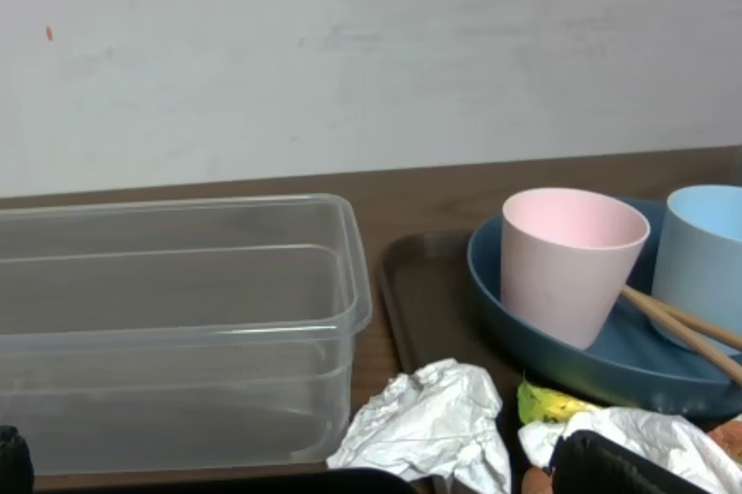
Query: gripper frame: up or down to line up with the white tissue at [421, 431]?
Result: down
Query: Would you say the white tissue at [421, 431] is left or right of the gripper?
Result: right
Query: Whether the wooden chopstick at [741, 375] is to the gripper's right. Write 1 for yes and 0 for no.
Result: 1
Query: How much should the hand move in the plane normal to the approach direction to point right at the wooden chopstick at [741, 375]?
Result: right by 0.202 m; down by 0.080 m
